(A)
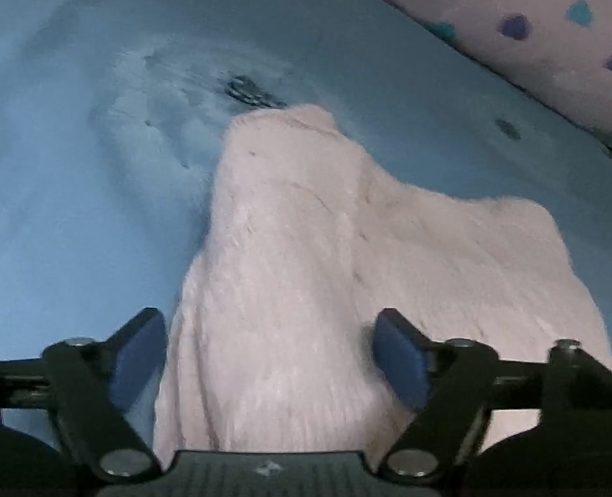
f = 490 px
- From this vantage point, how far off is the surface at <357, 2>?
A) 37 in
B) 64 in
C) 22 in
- C
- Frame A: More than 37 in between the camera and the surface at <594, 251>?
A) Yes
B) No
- B
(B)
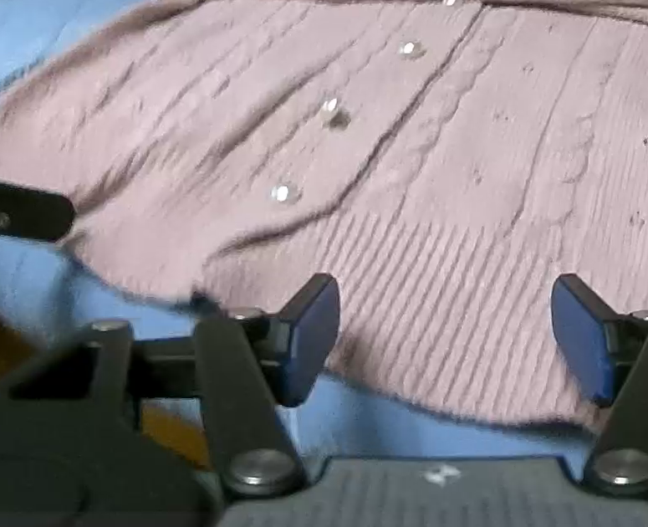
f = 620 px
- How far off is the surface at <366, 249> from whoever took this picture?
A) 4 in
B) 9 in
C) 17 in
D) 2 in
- B
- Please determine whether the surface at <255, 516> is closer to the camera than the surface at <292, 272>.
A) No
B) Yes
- B
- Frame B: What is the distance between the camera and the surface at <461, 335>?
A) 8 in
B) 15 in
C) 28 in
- A
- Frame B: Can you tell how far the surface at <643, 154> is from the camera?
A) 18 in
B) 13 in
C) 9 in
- C
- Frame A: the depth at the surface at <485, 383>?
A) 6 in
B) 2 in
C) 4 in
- C
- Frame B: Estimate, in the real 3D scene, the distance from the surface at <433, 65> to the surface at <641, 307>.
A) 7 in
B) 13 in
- A
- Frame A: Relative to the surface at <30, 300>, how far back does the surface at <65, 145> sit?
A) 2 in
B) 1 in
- A
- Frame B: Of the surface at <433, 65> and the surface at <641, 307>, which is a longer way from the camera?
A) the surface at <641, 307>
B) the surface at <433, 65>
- B
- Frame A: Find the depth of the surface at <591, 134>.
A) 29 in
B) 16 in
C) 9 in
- A
